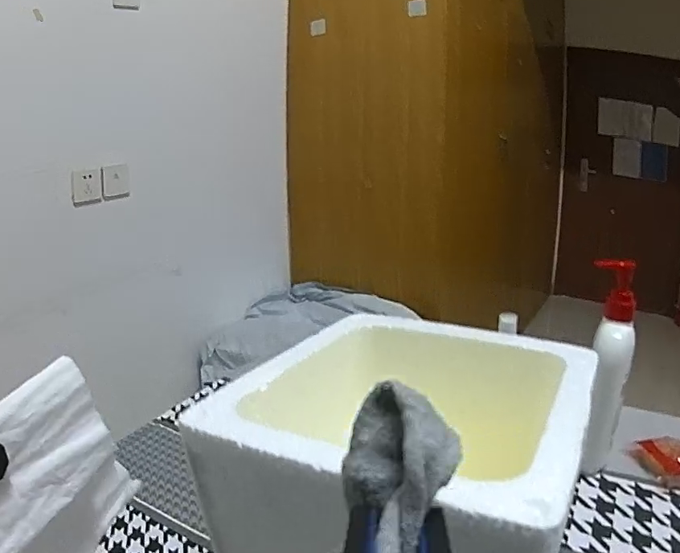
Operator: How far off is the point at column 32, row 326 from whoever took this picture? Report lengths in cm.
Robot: About 101.6 cm
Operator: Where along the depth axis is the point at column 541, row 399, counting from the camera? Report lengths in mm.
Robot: About 279 mm
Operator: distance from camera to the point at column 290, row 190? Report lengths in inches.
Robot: About 70.5 in
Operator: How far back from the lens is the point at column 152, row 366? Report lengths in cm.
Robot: About 133.9 cm
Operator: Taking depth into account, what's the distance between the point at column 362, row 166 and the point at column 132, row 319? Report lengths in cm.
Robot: About 86.0 cm
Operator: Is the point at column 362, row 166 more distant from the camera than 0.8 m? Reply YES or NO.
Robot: YES
